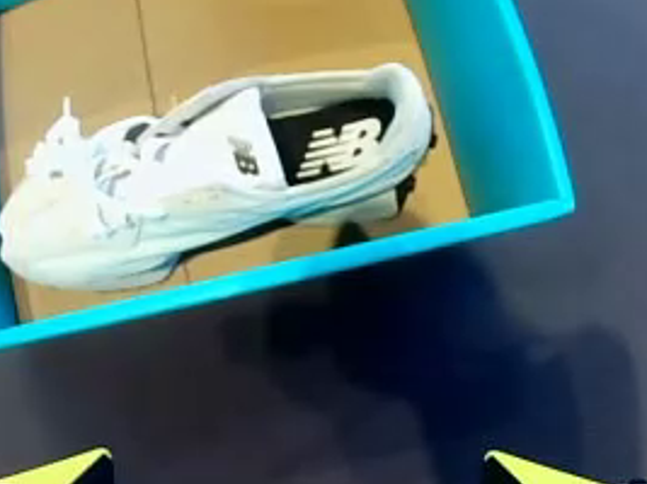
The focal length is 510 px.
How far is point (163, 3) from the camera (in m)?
0.358
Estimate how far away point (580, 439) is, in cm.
36.4
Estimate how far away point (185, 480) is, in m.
0.362
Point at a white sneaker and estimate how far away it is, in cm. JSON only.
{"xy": [209, 177], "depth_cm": 25.2}
